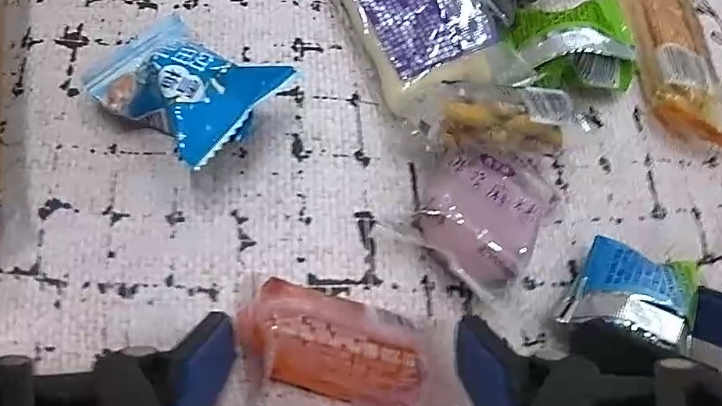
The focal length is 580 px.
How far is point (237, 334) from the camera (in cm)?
15.3
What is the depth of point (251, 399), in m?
0.140
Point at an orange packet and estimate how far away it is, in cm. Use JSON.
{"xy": [341, 356], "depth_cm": 14.1}
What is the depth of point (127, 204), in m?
0.169
